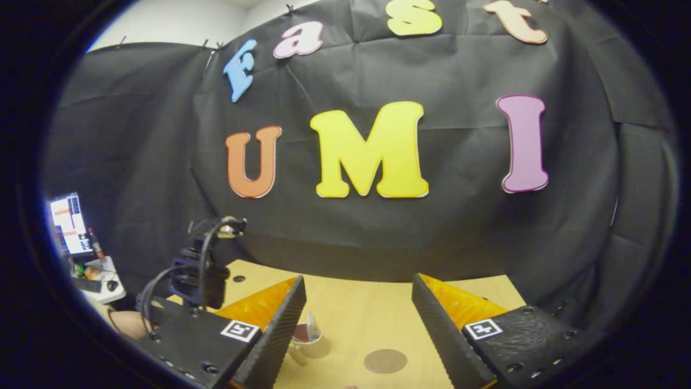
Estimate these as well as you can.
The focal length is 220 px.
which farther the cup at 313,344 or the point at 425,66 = the point at 425,66
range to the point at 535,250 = 45.9 centimetres
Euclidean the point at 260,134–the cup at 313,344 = 80.6 centimetres
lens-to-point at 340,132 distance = 64.6 centimetres
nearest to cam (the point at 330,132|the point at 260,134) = the point at 330,132
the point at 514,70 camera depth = 38.3 centimetres
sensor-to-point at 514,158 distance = 43.2 centimetres
